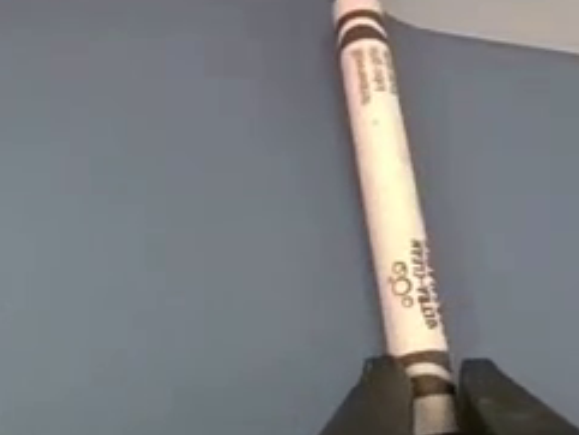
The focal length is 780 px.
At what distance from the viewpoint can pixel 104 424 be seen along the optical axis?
0.101m

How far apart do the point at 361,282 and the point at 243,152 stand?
0.027 metres

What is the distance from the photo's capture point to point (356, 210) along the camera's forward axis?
11.4 centimetres

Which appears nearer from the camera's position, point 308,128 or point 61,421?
point 61,421

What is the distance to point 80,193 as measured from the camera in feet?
0.385

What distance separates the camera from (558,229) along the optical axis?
0.112m

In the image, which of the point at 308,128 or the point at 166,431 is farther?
the point at 308,128

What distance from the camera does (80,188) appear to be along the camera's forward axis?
0.118m

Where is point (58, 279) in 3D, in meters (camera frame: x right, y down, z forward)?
(-0.032, 0.009, 0.111)

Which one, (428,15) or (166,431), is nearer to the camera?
(166,431)

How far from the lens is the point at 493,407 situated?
0.086 metres

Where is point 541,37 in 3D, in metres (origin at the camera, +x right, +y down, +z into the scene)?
(0.041, -0.029, 0.126)

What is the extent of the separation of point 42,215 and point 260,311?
35 millimetres

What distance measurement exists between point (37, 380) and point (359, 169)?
54 millimetres

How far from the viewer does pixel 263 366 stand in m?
0.103

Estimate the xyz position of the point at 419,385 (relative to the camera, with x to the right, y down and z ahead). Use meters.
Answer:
(0.017, 0.022, 0.098)

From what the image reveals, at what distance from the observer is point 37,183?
11.8cm

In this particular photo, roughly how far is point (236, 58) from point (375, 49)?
0.074 ft

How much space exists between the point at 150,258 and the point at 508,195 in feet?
0.173

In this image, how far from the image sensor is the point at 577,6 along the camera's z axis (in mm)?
129

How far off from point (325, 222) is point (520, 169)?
0.101 feet
